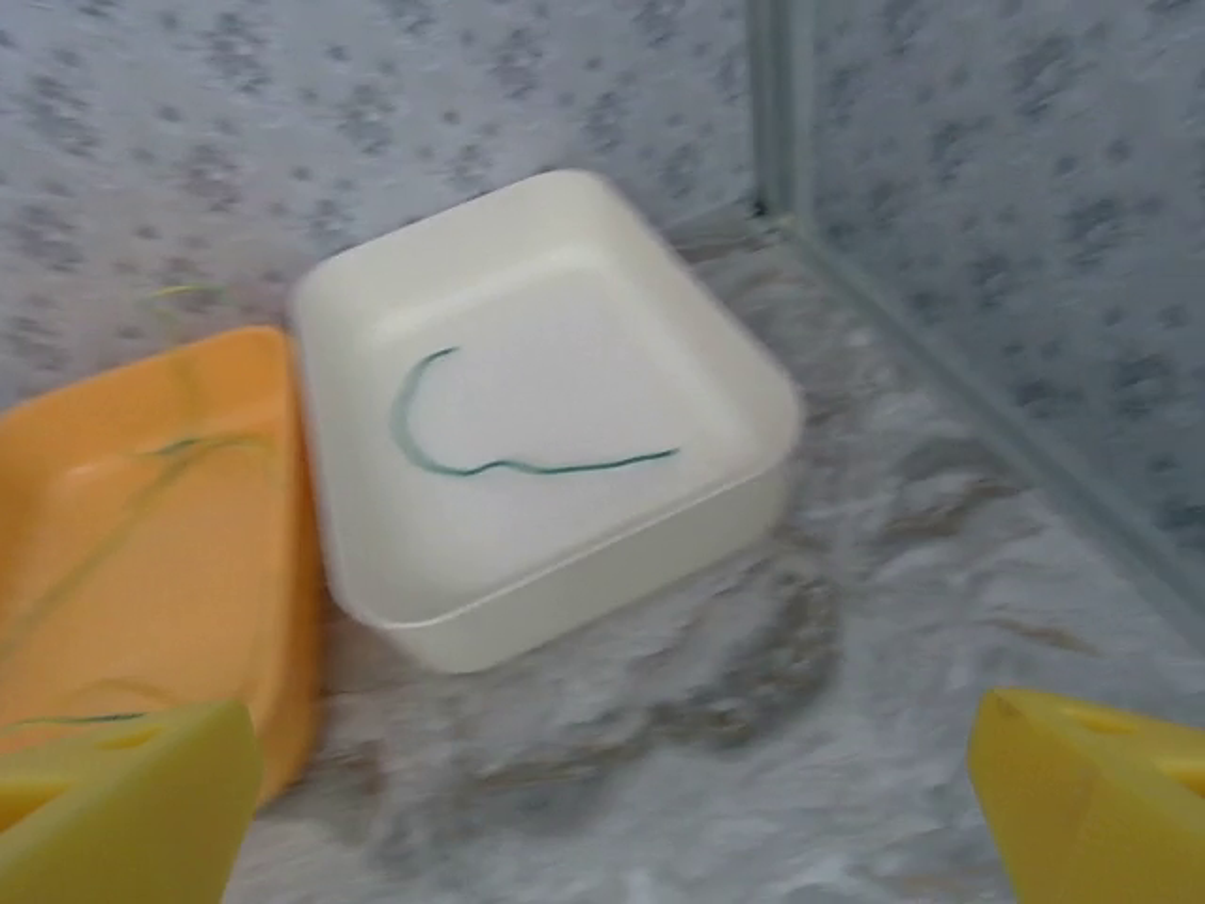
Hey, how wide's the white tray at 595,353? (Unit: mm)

About 253 mm across.

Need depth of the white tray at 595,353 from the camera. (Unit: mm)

Depth: 549 mm.

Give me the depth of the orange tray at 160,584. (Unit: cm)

It's about 48.2 cm away.

